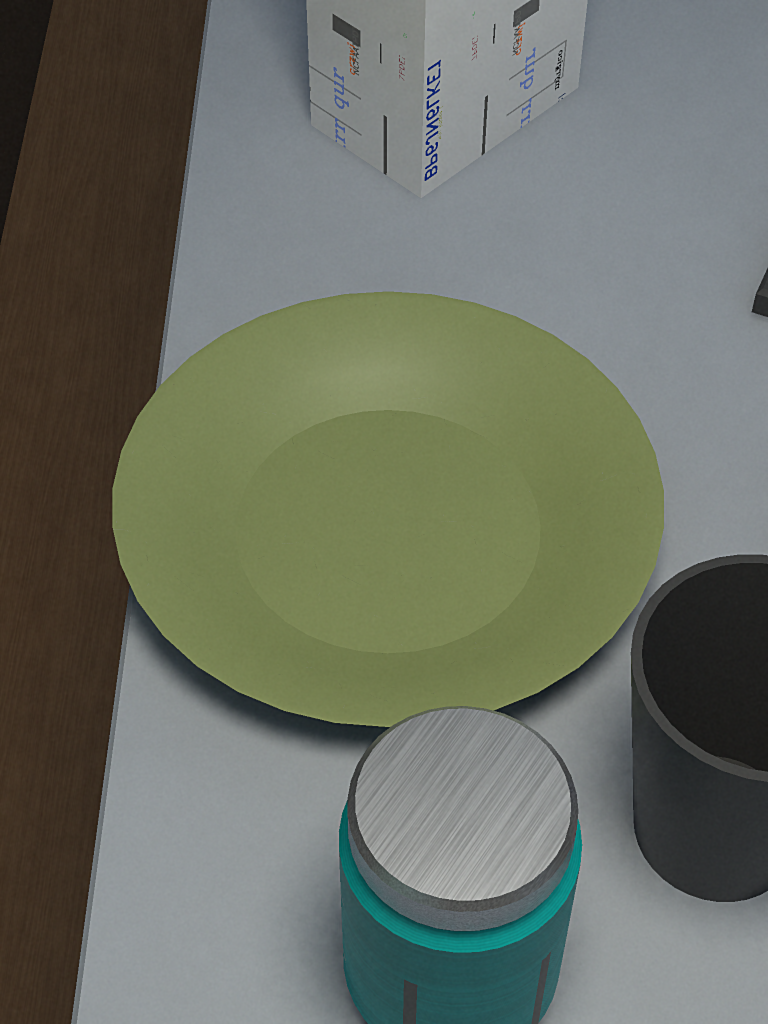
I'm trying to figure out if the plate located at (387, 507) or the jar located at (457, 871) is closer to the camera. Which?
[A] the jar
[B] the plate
[A] the jar
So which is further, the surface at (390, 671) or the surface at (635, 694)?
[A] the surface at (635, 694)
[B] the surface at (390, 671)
[B] the surface at (390, 671)
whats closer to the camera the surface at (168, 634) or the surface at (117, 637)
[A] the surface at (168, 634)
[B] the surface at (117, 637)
[A] the surface at (168, 634)
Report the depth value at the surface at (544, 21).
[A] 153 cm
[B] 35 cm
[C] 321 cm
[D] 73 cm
[D] 73 cm
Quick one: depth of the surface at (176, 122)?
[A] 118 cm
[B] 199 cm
[B] 199 cm
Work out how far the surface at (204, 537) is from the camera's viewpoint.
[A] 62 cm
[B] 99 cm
[A] 62 cm
